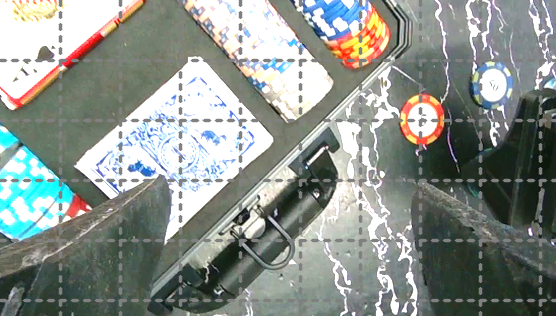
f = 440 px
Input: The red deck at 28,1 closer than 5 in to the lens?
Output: No
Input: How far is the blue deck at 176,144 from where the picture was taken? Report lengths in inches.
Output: 9.9
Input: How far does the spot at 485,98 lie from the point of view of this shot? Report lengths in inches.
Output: 14.1
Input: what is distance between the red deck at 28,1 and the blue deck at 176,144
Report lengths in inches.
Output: 4.1
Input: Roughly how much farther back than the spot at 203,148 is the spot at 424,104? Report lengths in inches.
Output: 3.6
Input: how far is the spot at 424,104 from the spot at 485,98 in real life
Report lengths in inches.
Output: 2.3
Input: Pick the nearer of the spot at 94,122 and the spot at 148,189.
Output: spot at 148,189
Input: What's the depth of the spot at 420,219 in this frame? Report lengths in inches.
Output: 5.5
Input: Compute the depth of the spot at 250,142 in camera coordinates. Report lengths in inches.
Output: 10.3
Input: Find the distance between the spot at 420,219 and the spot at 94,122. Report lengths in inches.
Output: 7.3
